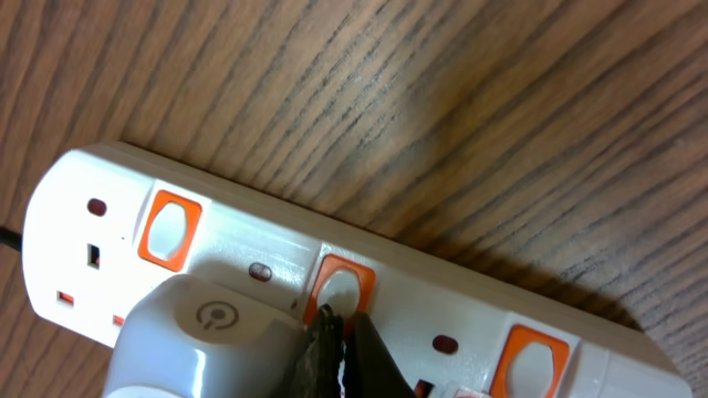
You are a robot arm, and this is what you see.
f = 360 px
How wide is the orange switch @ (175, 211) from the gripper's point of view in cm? 1.5
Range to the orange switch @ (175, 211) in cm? 10.5
